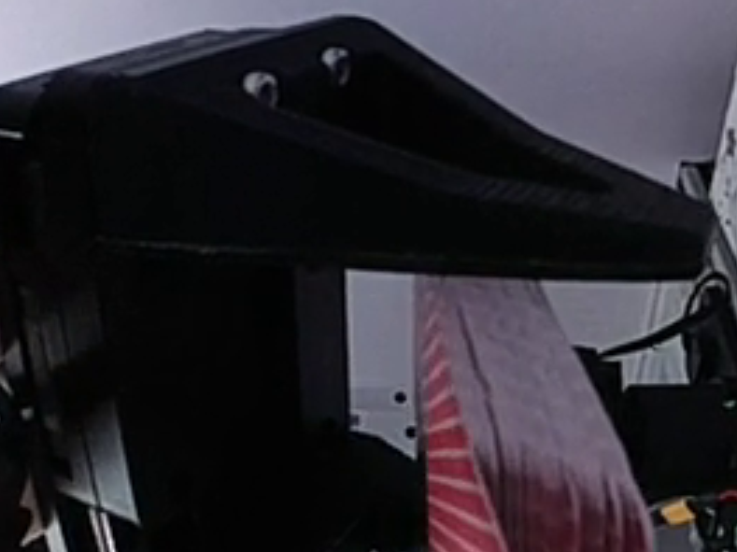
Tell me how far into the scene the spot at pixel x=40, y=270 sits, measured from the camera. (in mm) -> 135 mm
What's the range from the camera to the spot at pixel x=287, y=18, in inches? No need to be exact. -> 24 in
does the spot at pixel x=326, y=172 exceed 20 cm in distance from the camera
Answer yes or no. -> no
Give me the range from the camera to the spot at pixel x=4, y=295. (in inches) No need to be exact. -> 6 in
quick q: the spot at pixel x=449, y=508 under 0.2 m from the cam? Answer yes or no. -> yes
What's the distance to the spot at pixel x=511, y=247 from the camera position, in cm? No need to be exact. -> 12 cm
